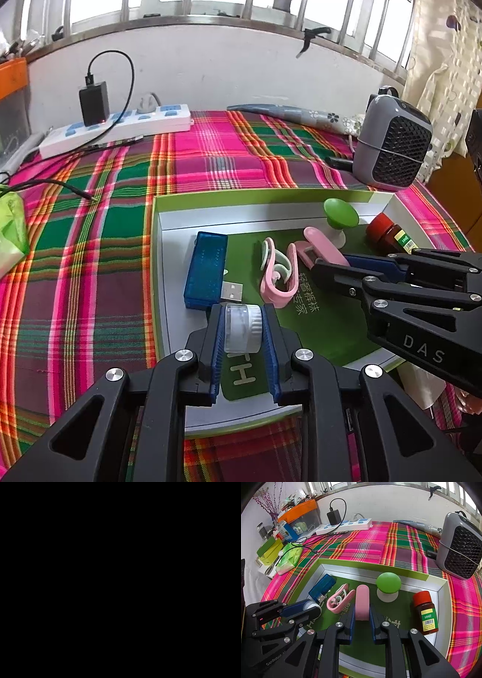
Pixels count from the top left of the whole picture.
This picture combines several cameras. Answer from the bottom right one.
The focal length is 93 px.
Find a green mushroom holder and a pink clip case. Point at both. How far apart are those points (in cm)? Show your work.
Green mushroom holder: at (388, 584), depth: about 11.4 cm
Pink clip case: at (362, 602), depth: about 11.4 cm
Offset across the image: about 4.0 cm
Depth offset = 11.4 - 11.4 = 0.0 cm
Straight-line distance = sqrt(offset across the image^2 + depth offset^2) = sqrt(4.0^2 + 0.0^2) = 4.0 cm
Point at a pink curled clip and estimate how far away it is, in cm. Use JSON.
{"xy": [341, 602], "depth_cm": 12.5}
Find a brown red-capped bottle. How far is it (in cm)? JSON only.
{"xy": [426, 613], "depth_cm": 8.3}
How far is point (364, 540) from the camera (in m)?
0.24
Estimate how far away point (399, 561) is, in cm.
17.7
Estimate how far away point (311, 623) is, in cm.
12.9
